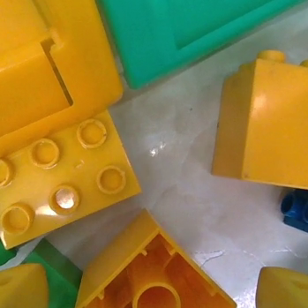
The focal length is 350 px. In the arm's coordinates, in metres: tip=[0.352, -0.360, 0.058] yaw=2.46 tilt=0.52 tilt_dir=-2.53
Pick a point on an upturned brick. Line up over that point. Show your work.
Upturned brick: pixel (155, 290)
Spot straight below the gripper: (151, 280)
Gap right in the picture ≈ 0.002 m
Gap up in the picture ≈ -0.005 m
Picture right, in the arm's axes = (cos(yaw), sin(yaw)) = (cos(2.46), sin(2.46)) = (-0.777, 0.630)
Picture up, in the arm's axes = (-sin(yaw), cos(yaw)) = (-0.630, -0.777)
Move = gap right · picture right + gap up · picture up = 0.002 · (-0.777, 0.630) + (-0.005) · (-0.630, -0.777) = (0.002, 0.005) m
Goal = tip + move = (0.352, -0.360) + (0.002, 0.005) = (0.354, -0.355) m
Distance to move = √(0.002² + 0.005²) = 0.005 m
Lined up before moving (within 0.02 m)? 0.005 < 0.02, so yes
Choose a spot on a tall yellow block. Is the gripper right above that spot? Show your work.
Tall yellow block: pixel (281, 123)
Spot straight below the gripper: (151, 280)
Gap right in the picture ≈ 0.042 m
Gap up in the picture ≈ 0.045 m
Picture right, in the arm's axes = (cos(yaw), sin(yaw)) = (cos(2.46), sin(2.46)) = (-0.777, 0.630)
Picture up, in the arm's axes = (-sin(yaw), cos(yaw)) = (-0.630, -0.777)
Move = gap right · picture right + gap up · picture up = 0.042 · (-0.777, 0.630) + 0.045 · (-0.630, -0.777) = (-0.061, -0.009) m
Goal = tip + move = (0.352, -0.360) + (-0.061, -0.009) = (0.291, -0.369) m
Distance to move = √((-0.061)² + (-0.009)²) = 0.062 m
Lined up (within 0.02 m)? 0.062 ≥ 0.02, so no
